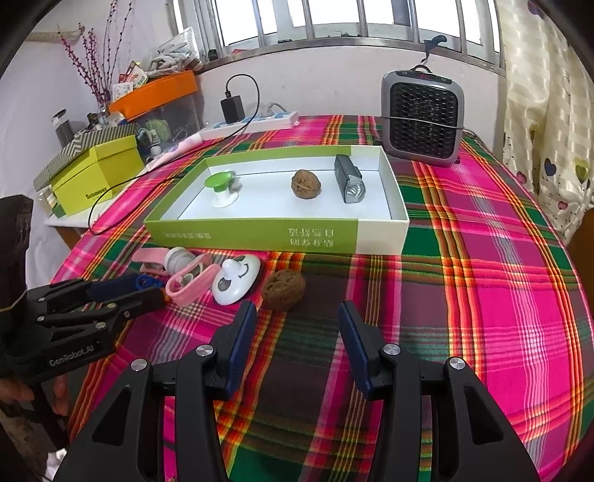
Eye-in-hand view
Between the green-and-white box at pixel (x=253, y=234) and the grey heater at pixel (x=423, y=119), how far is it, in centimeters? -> 25.5 centimeters
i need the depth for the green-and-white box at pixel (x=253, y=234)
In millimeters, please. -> 175 millimeters
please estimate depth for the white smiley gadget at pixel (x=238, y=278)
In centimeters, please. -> 14.8 centimeters
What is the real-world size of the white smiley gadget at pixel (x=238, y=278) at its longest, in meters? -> 0.041 meters
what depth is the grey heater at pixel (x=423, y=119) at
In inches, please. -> 8.8 inches
